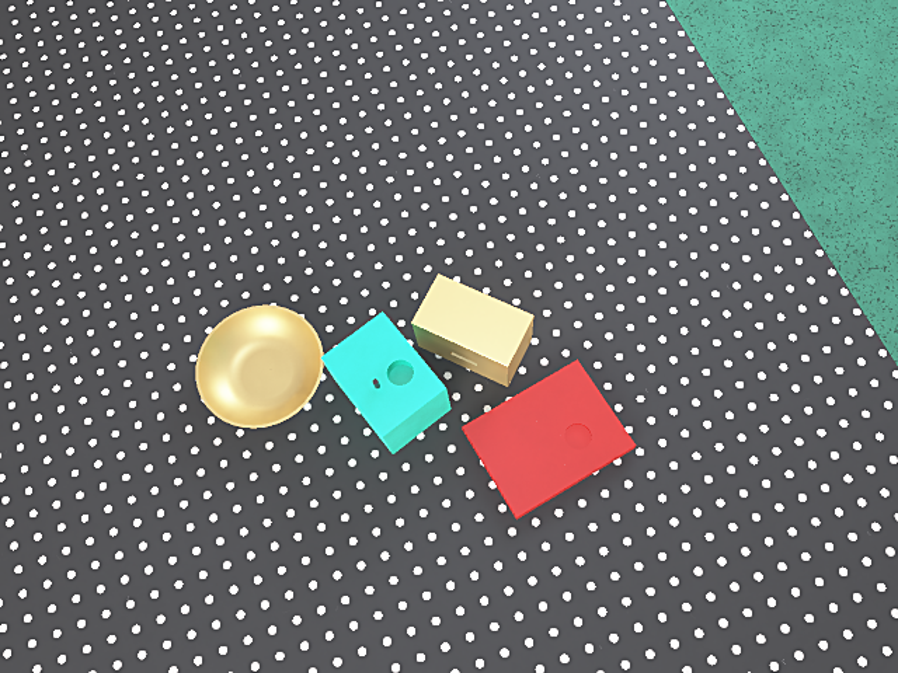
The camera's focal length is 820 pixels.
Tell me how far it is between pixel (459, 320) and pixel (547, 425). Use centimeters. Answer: 14 cm
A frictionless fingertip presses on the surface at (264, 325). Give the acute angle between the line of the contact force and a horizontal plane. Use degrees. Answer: 47 deg
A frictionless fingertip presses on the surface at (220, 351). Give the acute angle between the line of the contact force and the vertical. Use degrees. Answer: 46 deg
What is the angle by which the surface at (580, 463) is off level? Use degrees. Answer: 0 deg
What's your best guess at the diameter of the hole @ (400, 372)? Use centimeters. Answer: 3 cm
